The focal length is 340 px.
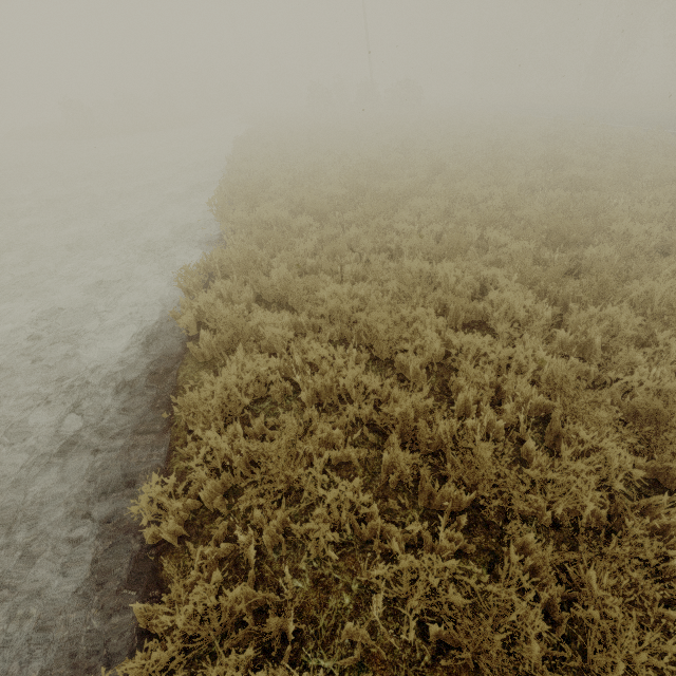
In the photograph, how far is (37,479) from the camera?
3434mm

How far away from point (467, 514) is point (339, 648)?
54.0 inches

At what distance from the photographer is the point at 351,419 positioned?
3.69m

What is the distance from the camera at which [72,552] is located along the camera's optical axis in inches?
112

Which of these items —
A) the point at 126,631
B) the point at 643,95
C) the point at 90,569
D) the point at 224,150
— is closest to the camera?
the point at 126,631

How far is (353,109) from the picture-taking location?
33.3 metres

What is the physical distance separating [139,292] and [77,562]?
16.3 ft

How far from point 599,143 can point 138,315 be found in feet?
56.8

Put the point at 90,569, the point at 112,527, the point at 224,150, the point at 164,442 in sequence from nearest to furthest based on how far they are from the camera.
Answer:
the point at 90,569 < the point at 112,527 < the point at 164,442 < the point at 224,150

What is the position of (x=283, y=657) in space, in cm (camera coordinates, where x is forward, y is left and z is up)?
(221, 35, -208)

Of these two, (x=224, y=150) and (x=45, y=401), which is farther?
(x=224, y=150)

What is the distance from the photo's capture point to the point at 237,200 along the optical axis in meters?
9.67

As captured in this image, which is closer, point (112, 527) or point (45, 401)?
point (112, 527)

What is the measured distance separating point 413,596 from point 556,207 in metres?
8.45

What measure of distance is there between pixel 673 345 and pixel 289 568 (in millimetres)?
4695

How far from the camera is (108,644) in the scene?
234cm

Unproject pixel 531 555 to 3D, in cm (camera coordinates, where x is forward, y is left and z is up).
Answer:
(245, -140, -157)

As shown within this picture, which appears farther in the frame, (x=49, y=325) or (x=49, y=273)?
(x=49, y=273)

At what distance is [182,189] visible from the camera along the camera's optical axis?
1314cm

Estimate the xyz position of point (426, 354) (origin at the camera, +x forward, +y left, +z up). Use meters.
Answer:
(3.94, -1.03, -0.19)
